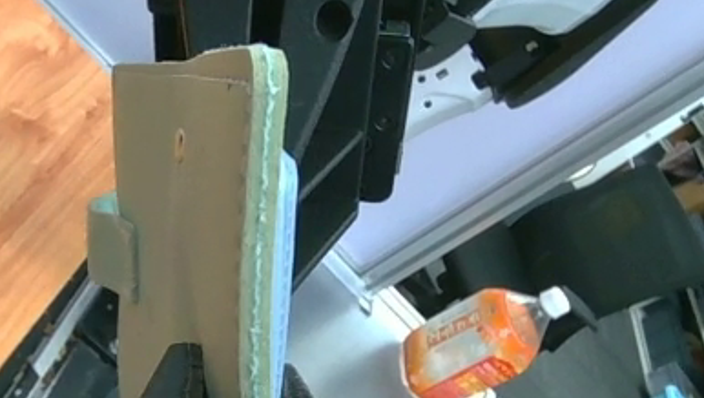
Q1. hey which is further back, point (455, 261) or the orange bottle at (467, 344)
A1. Point (455, 261) is further away.

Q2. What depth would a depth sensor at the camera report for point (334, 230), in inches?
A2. The depth is 8.6 inches.

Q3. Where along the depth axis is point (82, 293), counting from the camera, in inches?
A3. I'd say 24.6 inches.

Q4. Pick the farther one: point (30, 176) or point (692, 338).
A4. That would be point (692, 338).

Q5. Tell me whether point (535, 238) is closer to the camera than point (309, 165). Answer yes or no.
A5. No

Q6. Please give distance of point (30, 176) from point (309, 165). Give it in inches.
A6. I get 20.6 inches.

